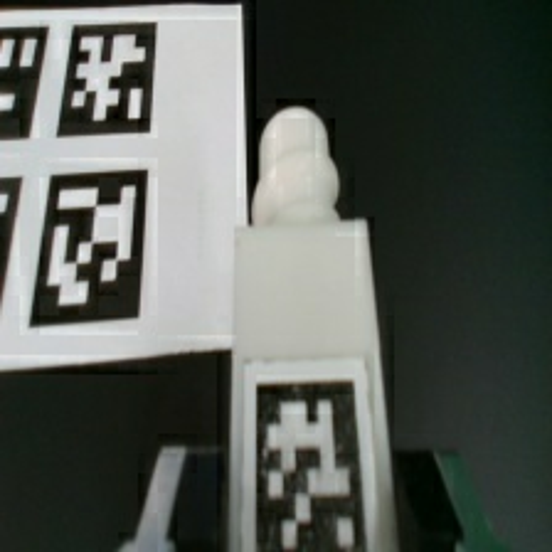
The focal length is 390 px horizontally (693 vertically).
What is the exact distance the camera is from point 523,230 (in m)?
0.198

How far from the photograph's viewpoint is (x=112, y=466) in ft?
0.507

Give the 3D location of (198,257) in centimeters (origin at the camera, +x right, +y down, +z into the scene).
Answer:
(-3.9, -0.4, 18.4)

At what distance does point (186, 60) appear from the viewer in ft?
0.726

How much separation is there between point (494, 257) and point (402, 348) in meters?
0.057

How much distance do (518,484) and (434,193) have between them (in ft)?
0.280

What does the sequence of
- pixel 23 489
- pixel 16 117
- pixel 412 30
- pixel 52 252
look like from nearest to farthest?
pixel 23 489 → pixel 52 252 → pixel 16 117 → pixel 412 30

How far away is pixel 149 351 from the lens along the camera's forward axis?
16.9 centimetres

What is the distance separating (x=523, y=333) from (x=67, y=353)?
0.668 ft

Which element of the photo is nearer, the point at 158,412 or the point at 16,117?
the point at 158,412

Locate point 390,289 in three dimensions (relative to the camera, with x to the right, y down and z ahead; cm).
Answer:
(5.2, 0.5, 18.4)

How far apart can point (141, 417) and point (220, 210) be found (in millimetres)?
66

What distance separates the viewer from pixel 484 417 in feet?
0.551

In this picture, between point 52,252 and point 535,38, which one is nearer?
point 52,252

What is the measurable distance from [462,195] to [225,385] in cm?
13.3

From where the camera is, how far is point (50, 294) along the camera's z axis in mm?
175

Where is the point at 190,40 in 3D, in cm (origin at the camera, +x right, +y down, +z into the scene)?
(-5.2, -7.5, 22.6)

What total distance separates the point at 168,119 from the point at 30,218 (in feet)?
0.231

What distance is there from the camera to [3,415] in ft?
0.520

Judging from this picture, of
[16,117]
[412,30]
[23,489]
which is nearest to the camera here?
[23,489]

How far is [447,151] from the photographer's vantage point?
211 millimetres

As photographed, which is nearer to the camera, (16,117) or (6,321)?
(6,321)

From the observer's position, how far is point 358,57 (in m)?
0.229
